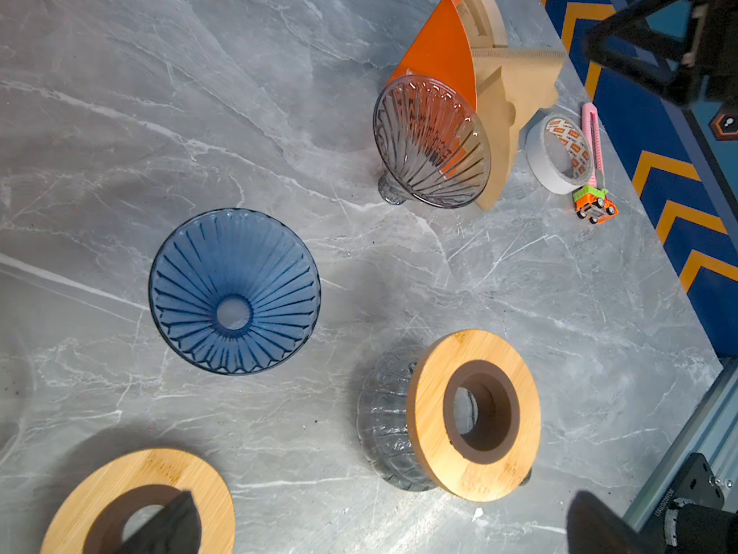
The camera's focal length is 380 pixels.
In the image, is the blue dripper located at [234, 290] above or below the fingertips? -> above
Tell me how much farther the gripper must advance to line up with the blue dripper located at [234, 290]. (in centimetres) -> 20.3 centimetres
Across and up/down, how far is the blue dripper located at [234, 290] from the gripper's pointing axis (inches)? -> left by 4.4 inches and down by 1.6 inches
